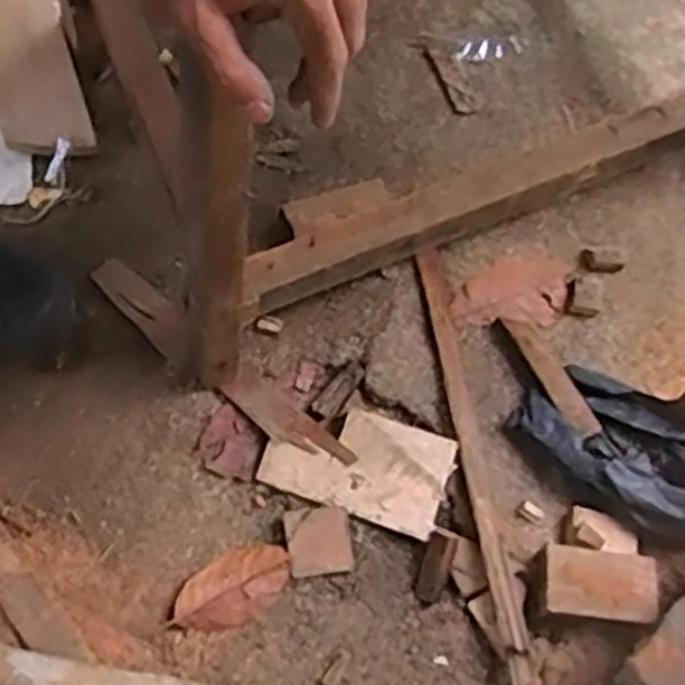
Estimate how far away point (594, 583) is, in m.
0.799
